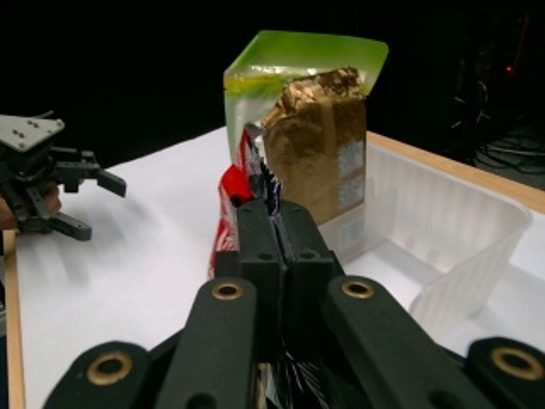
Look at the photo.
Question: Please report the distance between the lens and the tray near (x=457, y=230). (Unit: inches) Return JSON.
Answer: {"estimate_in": 13.0}

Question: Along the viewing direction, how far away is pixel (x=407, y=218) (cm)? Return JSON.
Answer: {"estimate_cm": 36.8}

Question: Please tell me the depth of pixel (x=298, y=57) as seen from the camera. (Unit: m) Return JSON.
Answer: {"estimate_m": 0.363}

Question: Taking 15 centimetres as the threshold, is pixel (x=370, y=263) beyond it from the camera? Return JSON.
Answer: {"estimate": true}

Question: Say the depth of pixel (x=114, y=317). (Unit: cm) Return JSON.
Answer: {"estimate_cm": 33.7}

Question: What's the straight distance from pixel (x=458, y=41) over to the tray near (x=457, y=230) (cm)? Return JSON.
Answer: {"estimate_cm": 136.1}

